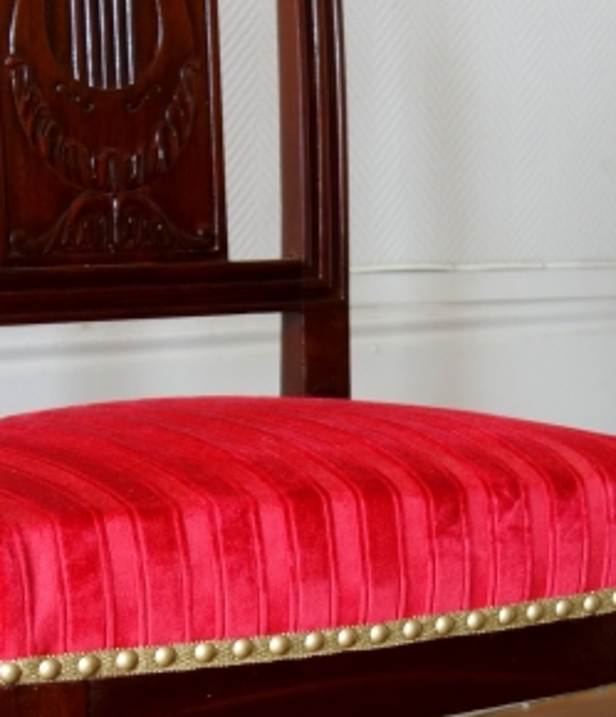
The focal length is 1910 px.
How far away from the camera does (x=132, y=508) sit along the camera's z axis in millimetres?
1045

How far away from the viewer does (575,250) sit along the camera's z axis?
2377mm

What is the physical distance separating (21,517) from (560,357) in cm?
143

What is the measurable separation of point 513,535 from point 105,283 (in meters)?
0.43

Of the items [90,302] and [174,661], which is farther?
[90,302]

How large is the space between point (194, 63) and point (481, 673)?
0.55 m

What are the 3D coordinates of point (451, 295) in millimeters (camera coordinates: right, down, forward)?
(167, -73, 2244)

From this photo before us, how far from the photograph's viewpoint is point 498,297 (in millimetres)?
2287

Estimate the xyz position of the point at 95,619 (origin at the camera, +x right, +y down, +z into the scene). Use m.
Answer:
(-0.12, 0.14, 1.03)

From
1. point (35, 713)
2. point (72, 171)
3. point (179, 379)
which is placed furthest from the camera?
point (179, 379)

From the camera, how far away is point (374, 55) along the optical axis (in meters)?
2.15

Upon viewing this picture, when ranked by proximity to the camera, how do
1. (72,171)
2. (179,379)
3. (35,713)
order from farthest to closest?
1. (179,379)
2. (72,171)
3. (35,713)

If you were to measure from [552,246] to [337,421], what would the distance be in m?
1.14

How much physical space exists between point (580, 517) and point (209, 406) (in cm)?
29

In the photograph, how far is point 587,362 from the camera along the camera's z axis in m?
2.40

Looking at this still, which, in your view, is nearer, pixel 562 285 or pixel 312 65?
pixel 312 65

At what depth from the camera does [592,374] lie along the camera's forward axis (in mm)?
2411

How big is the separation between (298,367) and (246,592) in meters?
0.48

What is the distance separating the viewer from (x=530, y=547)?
1.15 meters

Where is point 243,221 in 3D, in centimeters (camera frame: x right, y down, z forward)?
(-7, -14, 205)

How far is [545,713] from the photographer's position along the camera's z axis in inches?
91.4

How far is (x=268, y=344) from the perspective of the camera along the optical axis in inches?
82.4
